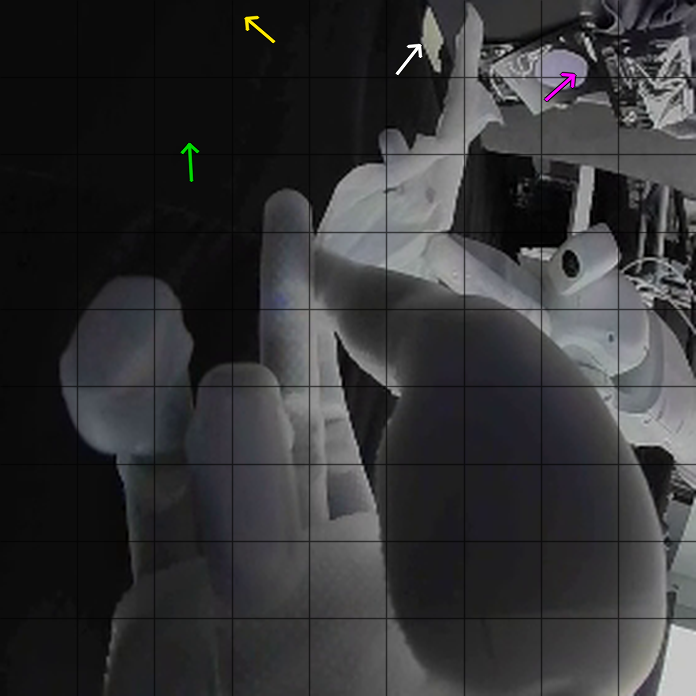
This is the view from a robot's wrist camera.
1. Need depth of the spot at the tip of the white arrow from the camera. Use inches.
36.1 inches.
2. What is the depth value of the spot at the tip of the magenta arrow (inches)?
14.9 inches.
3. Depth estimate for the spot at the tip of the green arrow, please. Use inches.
17.8 inches.
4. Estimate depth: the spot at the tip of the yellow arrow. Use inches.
18.0 inches.
